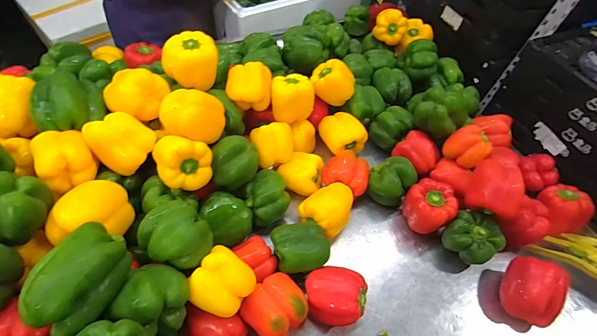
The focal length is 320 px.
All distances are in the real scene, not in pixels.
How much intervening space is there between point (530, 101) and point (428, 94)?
25.3 centimetres

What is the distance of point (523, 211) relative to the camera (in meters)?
0.57

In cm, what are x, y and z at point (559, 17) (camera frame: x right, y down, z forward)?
(55.8, -32.1, 68.1)

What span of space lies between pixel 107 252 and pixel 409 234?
0.52 meters

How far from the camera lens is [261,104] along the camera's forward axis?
0.64 metres

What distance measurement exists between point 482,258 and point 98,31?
1.89m

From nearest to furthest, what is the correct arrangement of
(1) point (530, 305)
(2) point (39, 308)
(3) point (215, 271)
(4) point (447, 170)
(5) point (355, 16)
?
(2) point (39, 308) → (3) point (215, 271) → (1) point (530, 305) → (4) point (447, 170) → (5) point (355, 16)

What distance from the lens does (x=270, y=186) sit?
1.937ft

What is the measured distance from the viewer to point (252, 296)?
18.83 inches

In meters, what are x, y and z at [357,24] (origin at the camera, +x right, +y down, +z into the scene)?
(0.186, -0.451, 1.018)

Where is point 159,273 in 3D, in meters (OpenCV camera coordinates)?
(-0.183, 0.138, 0.424)

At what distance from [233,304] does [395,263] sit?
0.31 m

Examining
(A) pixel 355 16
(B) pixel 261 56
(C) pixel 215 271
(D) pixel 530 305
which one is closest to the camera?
(C) pixel 215 271

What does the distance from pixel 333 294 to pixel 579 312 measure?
446 millimetres

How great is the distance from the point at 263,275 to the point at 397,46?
0.76 metres

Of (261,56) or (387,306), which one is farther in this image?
(261,56)

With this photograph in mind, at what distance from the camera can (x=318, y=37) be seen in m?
0.75

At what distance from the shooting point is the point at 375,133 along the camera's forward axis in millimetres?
747

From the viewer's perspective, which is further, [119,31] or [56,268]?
[119,31]

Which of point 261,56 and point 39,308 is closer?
point 39,308

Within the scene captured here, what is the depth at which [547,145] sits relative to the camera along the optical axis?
688 mm

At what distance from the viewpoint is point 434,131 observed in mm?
670

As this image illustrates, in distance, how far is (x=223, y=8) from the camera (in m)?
1.17
